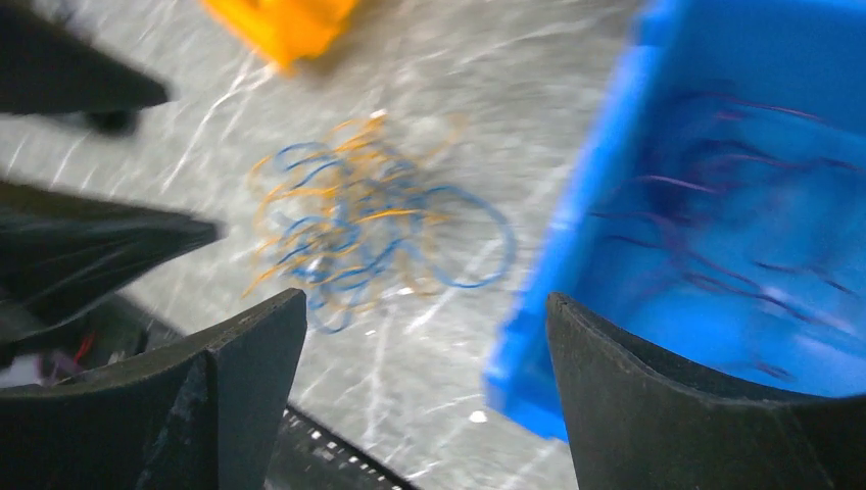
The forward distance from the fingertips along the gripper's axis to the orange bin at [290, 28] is twenty-five centimetres.
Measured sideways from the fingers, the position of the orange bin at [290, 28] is eleven centimetres left.
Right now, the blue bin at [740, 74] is twenty-one centimetres from the gripper tips.
